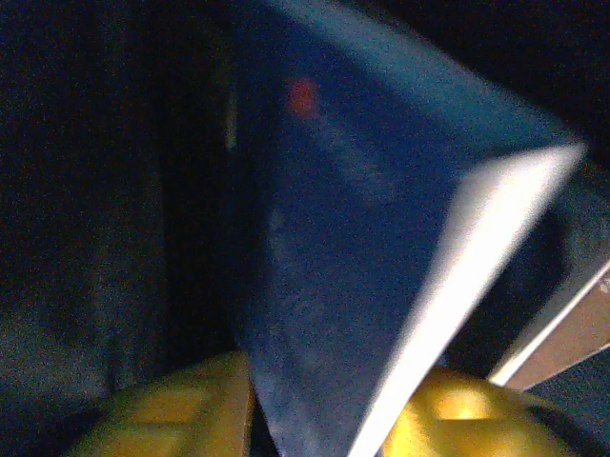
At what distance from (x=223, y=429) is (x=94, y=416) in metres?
0.022

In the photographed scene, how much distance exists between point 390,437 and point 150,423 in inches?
1.95

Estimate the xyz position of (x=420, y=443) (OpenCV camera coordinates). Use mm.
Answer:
(19, 34, 60)

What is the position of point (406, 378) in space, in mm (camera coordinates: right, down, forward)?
(19, 28, 70)

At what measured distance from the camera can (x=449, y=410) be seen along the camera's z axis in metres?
0.072

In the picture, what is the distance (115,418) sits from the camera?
6.2 centimetres

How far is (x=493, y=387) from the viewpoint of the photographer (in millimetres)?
70

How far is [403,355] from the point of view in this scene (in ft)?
0.224

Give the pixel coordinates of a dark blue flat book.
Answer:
(334, 238)

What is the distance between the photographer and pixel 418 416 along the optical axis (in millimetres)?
64

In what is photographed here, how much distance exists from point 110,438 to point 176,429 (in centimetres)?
1.0

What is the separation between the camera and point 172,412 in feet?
0.238

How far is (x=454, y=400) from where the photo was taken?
72 millimetres

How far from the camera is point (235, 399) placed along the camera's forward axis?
0.079 m

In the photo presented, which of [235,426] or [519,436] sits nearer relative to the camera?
[519,436]

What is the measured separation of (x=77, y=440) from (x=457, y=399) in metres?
0.066
